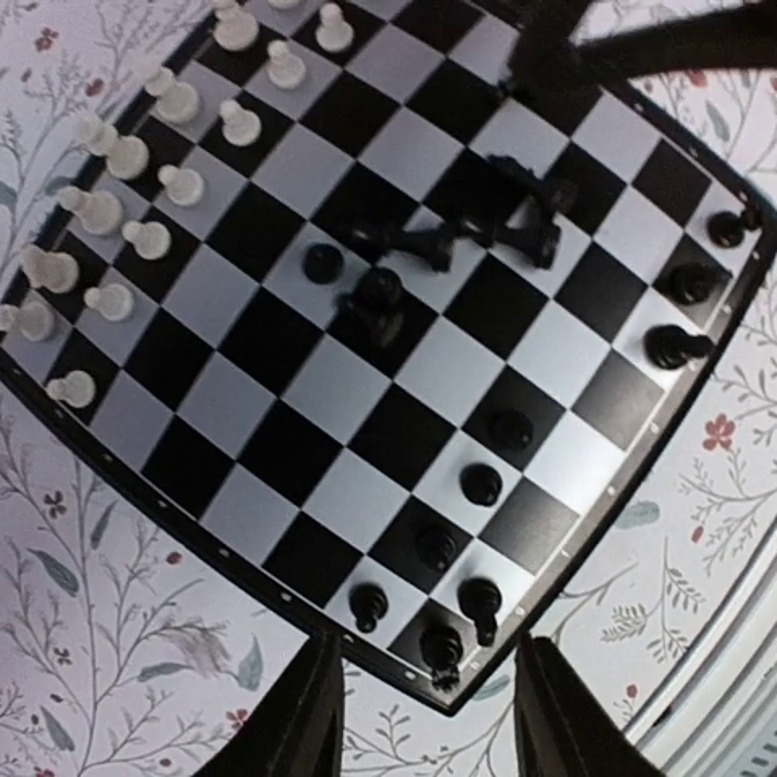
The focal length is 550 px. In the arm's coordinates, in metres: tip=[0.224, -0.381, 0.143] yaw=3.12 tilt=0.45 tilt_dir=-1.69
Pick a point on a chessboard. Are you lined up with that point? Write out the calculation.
Chessboard: at (397, 441)
Where the gripper would land: (416, 512)
Gap right in the picture ≈ -0.008 m
Gap up in the picture ≈ 0.029 m
Picture right, in the arm's axes = (cos(yaw), sin(yaw)) = (cos(3.12), sin(3.12)) = (-1.000, 0.022)
Picture up, in the arm's axes = (-sin(yaw), cos(yaw)) = (-0.022, -1.000)
Move = gap right × picture right + gap up × picture up = -0.008 × (-1.000, 0.022) + 0.029 × (-0.022, -1.000) = (0.007, -0.029) m
Target = tip + move = (0.224, -0.381) + (0.007, -0.029) = (0.231, -0.410) m
Length of the move = √(0.007² + (-0.029)²) = 0.030 m
Lined up (within 0.02 m)? 0.030 ≥ 0.02, so no
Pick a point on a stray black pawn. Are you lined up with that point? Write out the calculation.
Stray black pawn: at (670, 347)
Where the gripper would land: (416, 512)
Gap right in the picture ≈ 0.102 m
Gap up in the picture ≈ 0.065 m
Picture right, in the arm's axes = (cos(yaw), sin(yaw)) = (cos(3.12), sin(3.12)) = (-1.000, 0.022)
Picture up, in the arm's axes = (-sin(yaw), cos(yaw)) = (-0.022, -1.000)
Move = gap right × picture right + gap up × picture up = 0.102 × (-1.000, 0.022) + 0.065 × (-0.022, -1.000) = (-0.103, -0.063) m
Target = tip + move = (0.224, -0.381) + (-0.103, -0.063) = (0.121, -0.444) m
Length of the move = √((-0.103)² + (-0.063)²) = 0.121 m
Lined up (within 0.02 m)? 0.121 ≥ 0.02, so no
